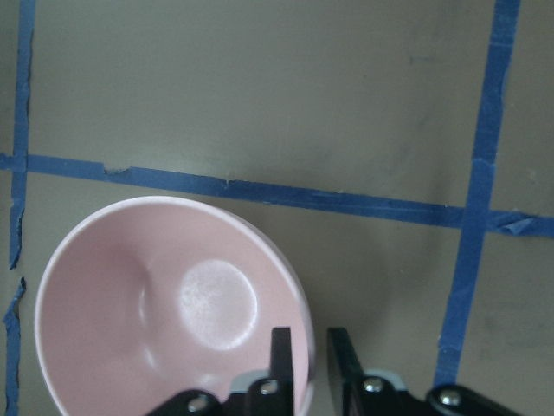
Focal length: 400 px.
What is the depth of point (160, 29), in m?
0.204
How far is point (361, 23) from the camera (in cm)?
18.3
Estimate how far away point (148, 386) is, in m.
0.195
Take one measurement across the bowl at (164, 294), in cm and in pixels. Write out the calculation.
Real span ≈ 11.1 cm
Edge pixels: (36, 307), (306, 304)
Span in the image = √((306 - 36)² + (307 - 304)²) = 270 px
